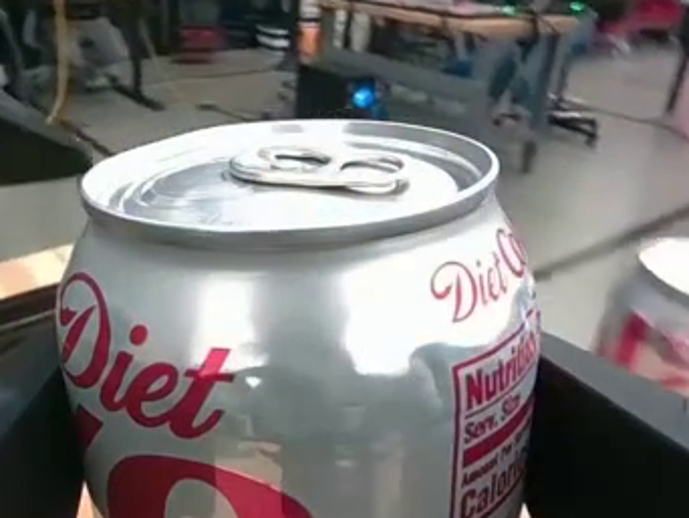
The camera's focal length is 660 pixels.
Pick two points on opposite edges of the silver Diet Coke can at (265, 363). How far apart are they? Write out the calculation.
Real size ≈ 5.9 cm
Endpoints: (61, 363), (536, 363)
Size in the image = 536 - 61 = 475 px
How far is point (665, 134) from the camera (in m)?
4.303
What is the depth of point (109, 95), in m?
4.546
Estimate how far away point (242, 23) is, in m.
5.259
